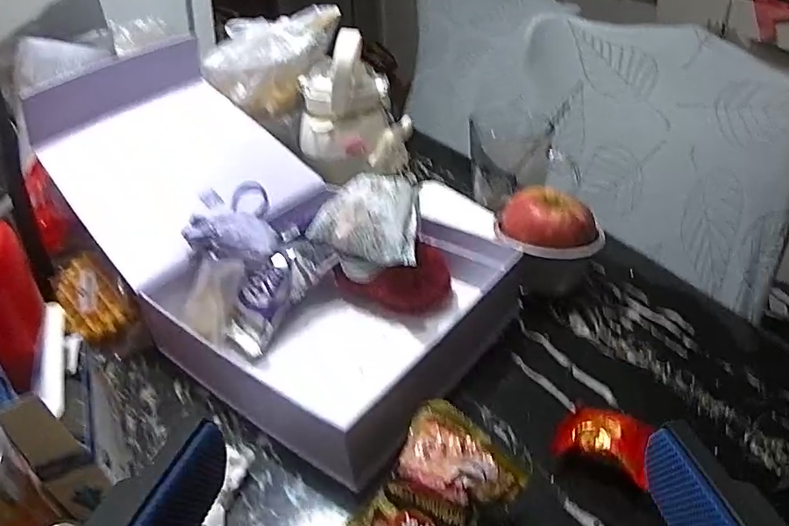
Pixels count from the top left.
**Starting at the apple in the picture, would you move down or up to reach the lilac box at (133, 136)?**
Up

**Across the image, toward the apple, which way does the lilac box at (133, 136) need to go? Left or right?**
Right

